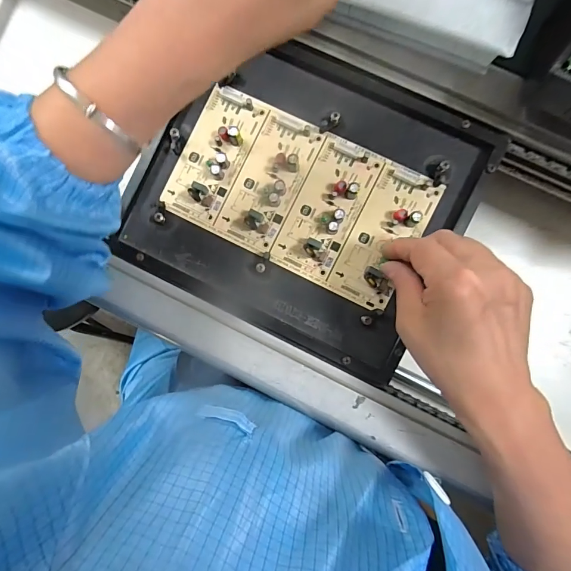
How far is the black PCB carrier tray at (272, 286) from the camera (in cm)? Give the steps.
Edges: (124, 211), (404, 351)
True size ≈ 27.6 cm
Apparent size = √((404 − 124)² + (351 − 211)²) = 313 px
Focal length ≈ 360 px
Depth = focal length × true size ÷ apparent size = 360 × 27.6 ÷ 313 = 31.7 cm
